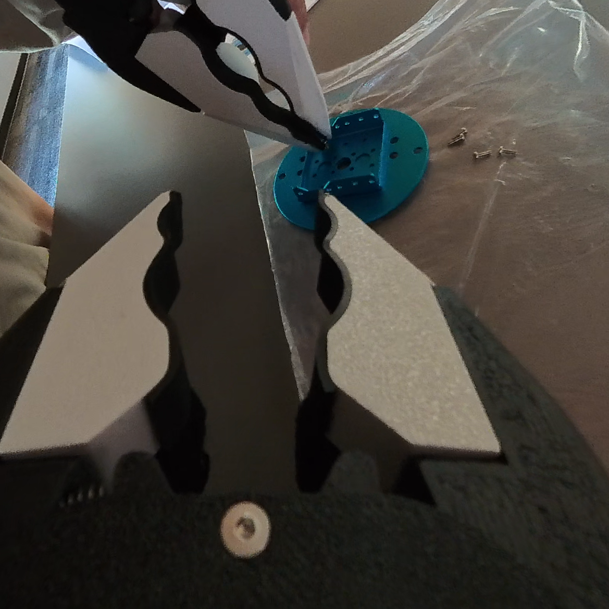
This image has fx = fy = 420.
Prompt: What's the depth of the spot at pixel 251,189 in this frame? Round it.
Response: 0.23 meters

Prompt: What's the depth of the spot at pixel 358,438 in this frame? Round it.
Response: 0.07 meters

Prompt: What's the depth of the spot at pixel 315,440 in this frame? Round it.
Response: 0.16 meters

Prompt: What's the depth of the spot at pixel 421,405 in this frame? Round it.
Response: 0.07 meters

Prompt: What's the depth of the spot at pixel 219,360 in this frame? Round it.
Response: 0.19 meters

Prompt: What's the depth of the spot at pixel 224,445 in this frame? Round it.
Response: 0.17 meters

